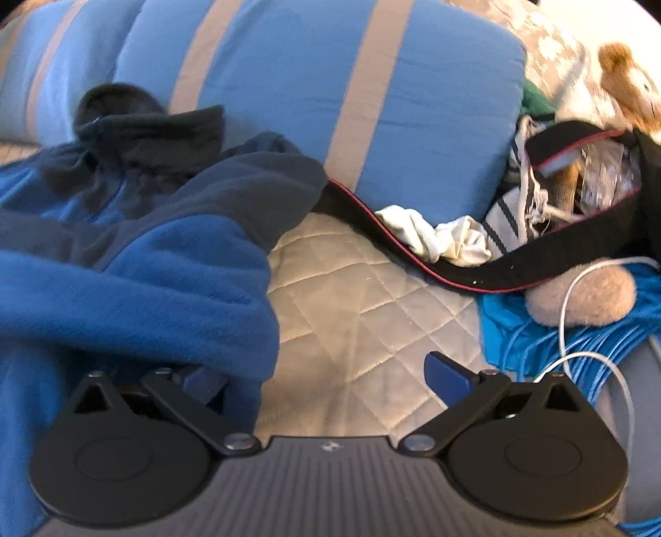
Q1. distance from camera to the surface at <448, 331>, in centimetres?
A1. 25.8 cm

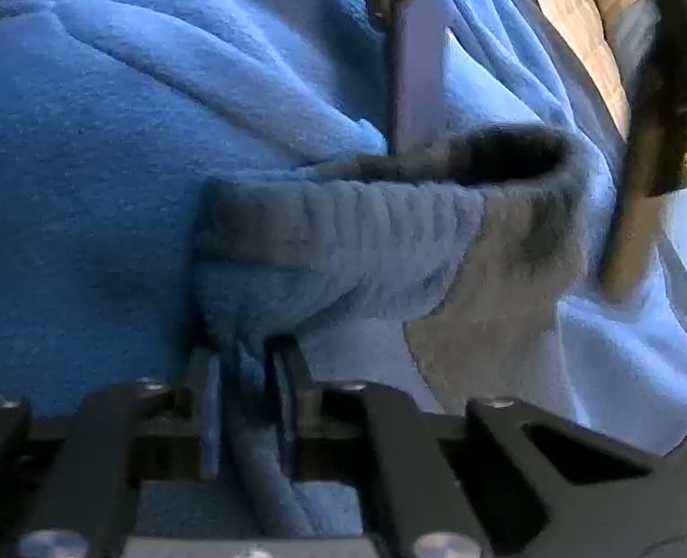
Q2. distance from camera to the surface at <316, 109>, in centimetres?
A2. 20.9 cm

